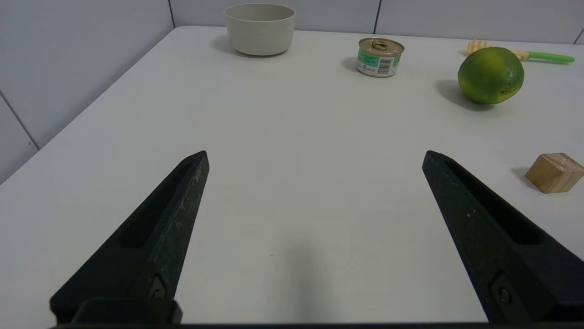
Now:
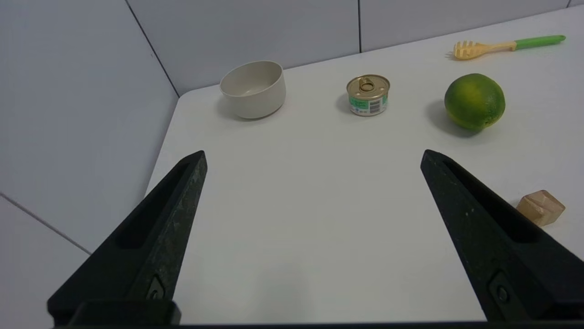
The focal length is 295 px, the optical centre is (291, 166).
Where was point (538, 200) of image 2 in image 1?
[557, 160]
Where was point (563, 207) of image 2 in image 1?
[583, 170]
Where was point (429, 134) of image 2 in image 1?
[438, 105]
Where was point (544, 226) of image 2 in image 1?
[561, 195]
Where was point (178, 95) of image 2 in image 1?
[174, 26]
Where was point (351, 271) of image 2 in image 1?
[335, 195]
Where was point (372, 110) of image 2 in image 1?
[381, 70]
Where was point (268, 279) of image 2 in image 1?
[231, 186]
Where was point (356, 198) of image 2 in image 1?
[352, 135]
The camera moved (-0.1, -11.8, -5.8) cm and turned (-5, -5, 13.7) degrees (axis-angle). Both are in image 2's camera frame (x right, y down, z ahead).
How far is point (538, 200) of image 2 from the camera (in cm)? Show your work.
Match in image 1: (557, 160)
Lens distortion: small
Without the rotation = (557, 160) rotated by (5, 5, -13.7) degrees = (599, 60)
Parallax in y = 60 - 200 = -140 px
Pixels from centre = 60 - 166 = -106 px
Depth = (focal length · move down - pixels from centre · move ahead) / parallax = (295 · (-11.8) - (-106) · (-5.8)) / (-140) = (-3481 - 614.8) / (-140) = -4095.8 / (-140) = 29.3 cm
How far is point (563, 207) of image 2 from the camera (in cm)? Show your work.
Match in image 1: (583, 170)
Lens distortion: small
Without the rotation = (583, 170) rotated by (5, 5, -13.7) degrees = (632, 63)
Parallax in y = 63 - 207 = -144 px
Pixels from centre = 63 - 166 = -103 px
Depth = (focal length · move down - pixels from centre · move ahead) / parallax = (295 · (-11.8) - (-103) · (-5.8)) / (-144) = (-3481 - 597.4) / (-144) = -4078.4 / (-144) = 28.3 cm
